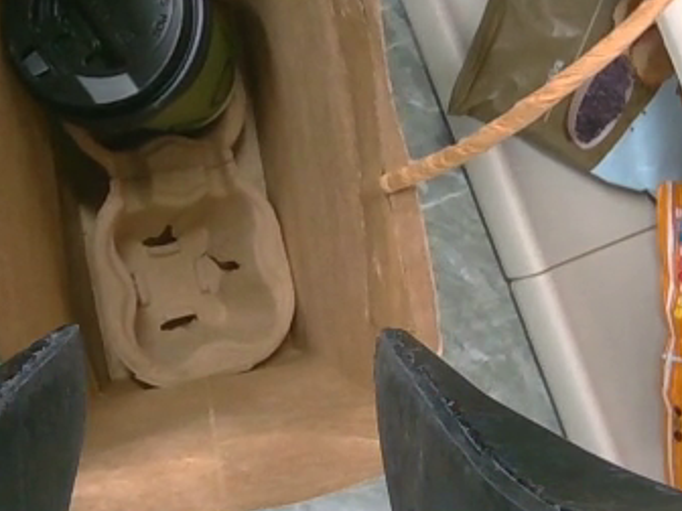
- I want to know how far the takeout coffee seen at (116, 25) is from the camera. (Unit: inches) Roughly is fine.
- approx. 12 inches
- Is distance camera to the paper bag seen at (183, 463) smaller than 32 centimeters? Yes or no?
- yes
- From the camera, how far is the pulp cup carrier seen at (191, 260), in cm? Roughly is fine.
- approx. 44 centimeters
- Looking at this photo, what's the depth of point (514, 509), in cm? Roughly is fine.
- approx. 7 centimeters
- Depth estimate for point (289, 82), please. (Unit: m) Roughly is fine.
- approx. 0.33 meters
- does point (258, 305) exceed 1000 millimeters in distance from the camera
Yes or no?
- no
